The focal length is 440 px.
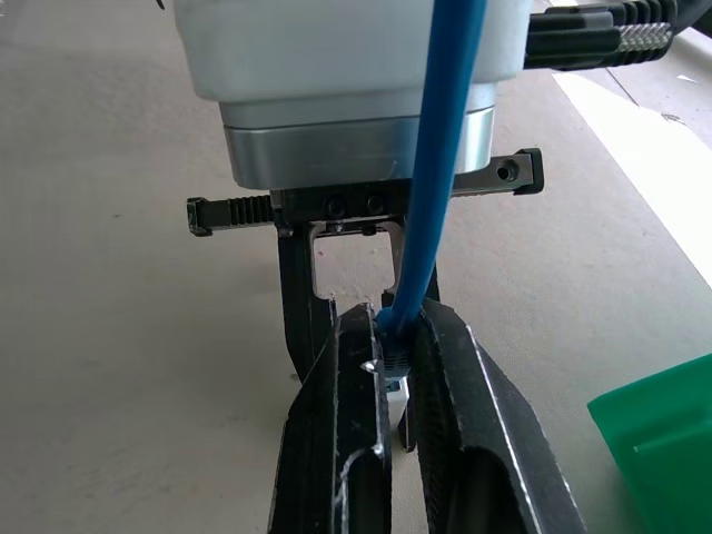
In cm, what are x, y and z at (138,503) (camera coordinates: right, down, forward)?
(-6.3, 7.1, 12.9)

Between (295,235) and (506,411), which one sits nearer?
(506,411)

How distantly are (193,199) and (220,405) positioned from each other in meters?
0.066

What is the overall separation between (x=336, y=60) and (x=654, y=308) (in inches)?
6.68

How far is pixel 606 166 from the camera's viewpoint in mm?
226

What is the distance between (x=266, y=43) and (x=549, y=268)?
15.4cm

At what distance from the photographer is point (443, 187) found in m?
0.063

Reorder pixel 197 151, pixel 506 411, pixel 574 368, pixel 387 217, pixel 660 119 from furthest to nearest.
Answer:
pixel 660 119
pixel 197 151
pixel 574 368
pixel 387 217
pixel 506 411

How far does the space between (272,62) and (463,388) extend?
2.38 inches

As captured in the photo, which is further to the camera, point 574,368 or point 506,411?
point 574,368

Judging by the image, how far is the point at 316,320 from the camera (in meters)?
0.126

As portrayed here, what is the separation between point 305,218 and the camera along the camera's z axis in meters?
0.116

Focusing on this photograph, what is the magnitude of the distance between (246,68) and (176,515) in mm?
125

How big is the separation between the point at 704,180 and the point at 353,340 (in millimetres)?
251

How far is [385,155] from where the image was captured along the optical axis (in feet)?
0.278

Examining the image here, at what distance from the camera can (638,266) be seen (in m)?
0.187

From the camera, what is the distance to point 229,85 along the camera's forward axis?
7.4 cm

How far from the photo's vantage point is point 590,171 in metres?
0.221

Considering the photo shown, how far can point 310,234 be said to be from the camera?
125 millimetres

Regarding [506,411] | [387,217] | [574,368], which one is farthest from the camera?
[574,368]

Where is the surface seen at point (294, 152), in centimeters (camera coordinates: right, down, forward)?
(-1.1, -2.2, 8.4)

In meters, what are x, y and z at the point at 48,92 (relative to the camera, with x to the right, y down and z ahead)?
(-0.164, -0.095, 0.235)

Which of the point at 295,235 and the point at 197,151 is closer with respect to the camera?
the point at 295,235
